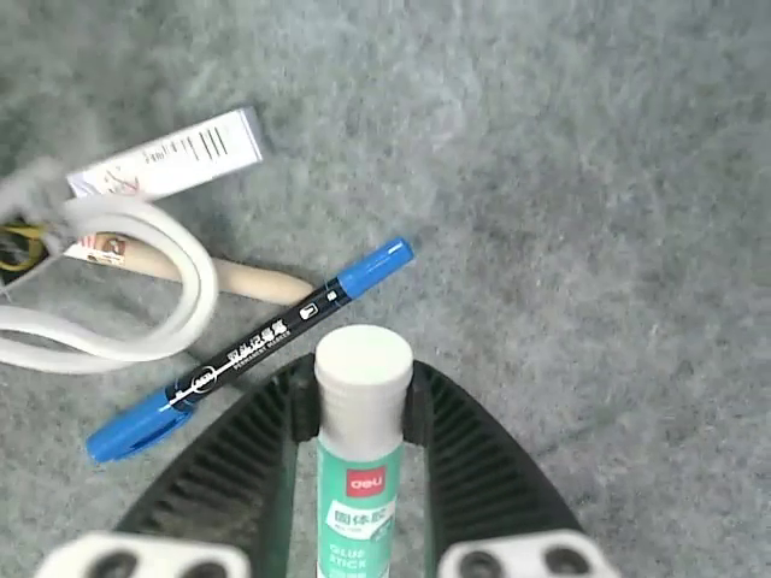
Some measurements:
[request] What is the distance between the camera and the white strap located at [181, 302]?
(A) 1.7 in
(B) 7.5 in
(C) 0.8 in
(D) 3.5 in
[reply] (B) 7.5 in
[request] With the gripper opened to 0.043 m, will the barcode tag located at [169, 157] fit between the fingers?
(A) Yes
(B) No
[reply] (A) Yes
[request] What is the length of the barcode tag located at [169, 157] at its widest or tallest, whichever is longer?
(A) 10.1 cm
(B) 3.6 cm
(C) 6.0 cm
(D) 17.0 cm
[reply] (C) 6.0 cm
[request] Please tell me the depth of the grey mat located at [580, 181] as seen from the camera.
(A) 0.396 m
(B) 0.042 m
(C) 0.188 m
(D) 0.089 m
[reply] (C) 0.188 m
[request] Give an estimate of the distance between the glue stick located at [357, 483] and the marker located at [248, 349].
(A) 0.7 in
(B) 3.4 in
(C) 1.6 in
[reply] (B) 3.4 in
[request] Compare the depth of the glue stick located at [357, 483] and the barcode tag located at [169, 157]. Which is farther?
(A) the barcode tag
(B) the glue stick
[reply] (A) the barcode tag
